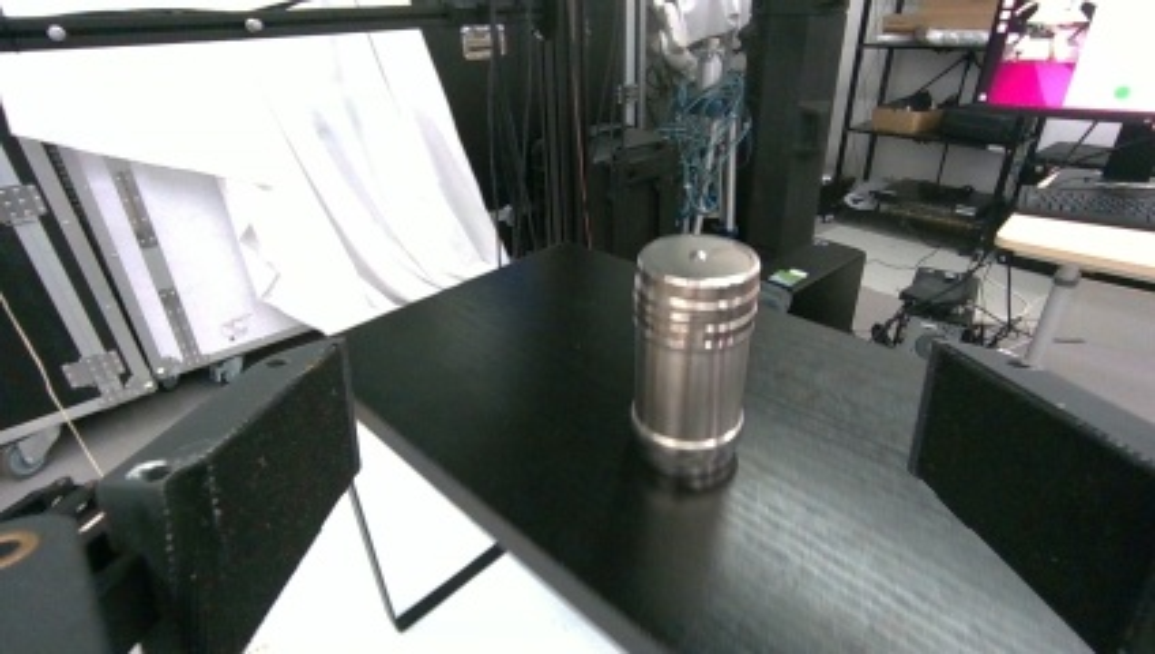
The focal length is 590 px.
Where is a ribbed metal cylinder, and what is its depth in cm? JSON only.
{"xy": [695, 358], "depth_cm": 19.3}
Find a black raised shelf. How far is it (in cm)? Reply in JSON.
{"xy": [546, 369], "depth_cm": 28.4}
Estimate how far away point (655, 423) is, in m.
0.212
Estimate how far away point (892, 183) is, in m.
2.936
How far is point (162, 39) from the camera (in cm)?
86.2
